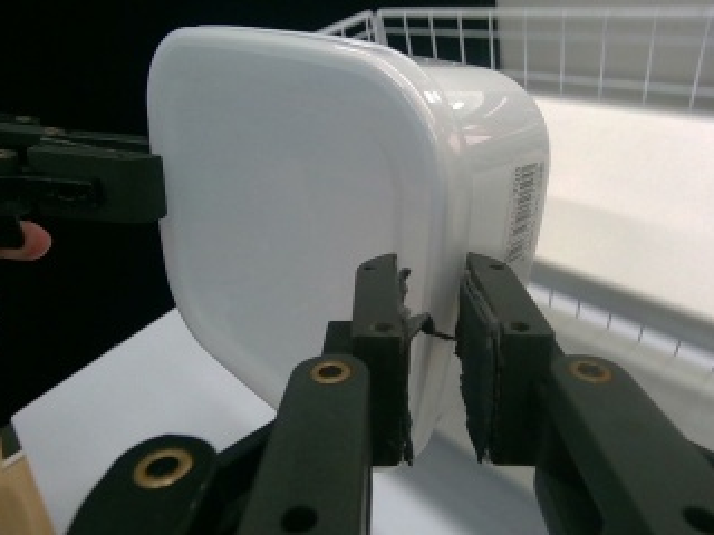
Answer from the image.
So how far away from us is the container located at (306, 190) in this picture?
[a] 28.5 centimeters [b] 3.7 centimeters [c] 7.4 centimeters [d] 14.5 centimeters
[d] 14.5 centimeters
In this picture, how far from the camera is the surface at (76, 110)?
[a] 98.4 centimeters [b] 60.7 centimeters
[a] 98.4 centimeters
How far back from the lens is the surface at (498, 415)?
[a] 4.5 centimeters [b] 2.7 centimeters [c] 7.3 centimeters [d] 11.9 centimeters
[c] 7.3 centimeters
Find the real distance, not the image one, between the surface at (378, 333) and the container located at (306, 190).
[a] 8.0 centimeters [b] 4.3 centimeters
[a] 8.0 centimeters
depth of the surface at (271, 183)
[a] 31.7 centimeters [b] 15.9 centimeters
[b] 15.9 centimeters
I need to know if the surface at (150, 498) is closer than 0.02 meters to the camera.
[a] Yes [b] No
[b] No
